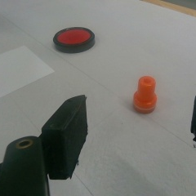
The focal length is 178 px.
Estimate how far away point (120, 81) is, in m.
0.24
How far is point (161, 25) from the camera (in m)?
0.36
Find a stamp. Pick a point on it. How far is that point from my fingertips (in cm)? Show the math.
Where the fingertips would meet: at (137, 108), depth ≈ 11.2 cm
Stamp: at (145, 94), depth ≈ 18.5 cm
Forward = object depth - fingertip depth = 18.5 - 11.2 = 7.3 cm
Right of the fingertips ≈ 1.3 cm
Down from the fingertips ≈ -1.0 cm
Straight-line distance = √(forward² + right² + down²) = √(7.3² + 1.3² + (-1.0)²) = 7.5 cm
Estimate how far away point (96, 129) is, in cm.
18.6
